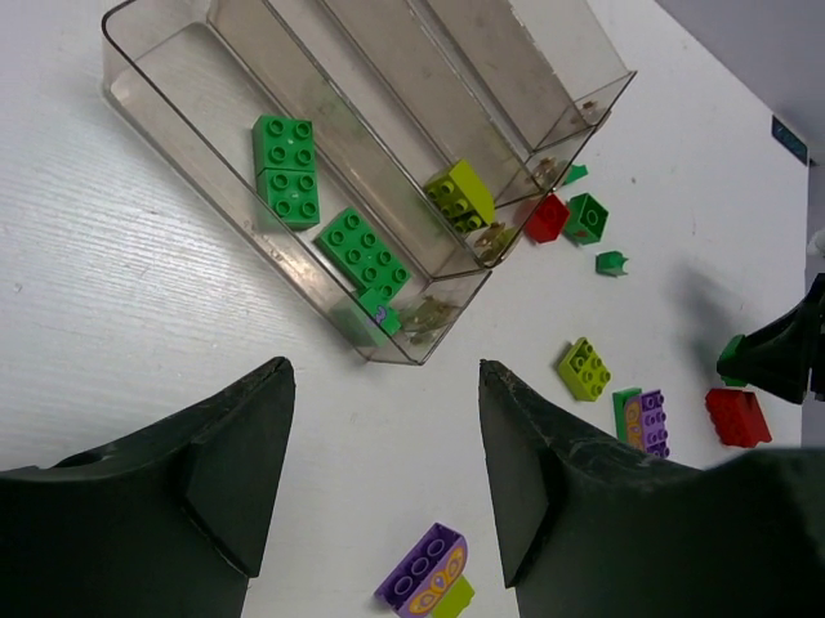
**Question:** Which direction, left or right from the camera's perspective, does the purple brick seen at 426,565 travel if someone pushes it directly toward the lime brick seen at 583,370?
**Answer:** right

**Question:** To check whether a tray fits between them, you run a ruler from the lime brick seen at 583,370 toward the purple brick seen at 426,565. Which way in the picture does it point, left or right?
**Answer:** left

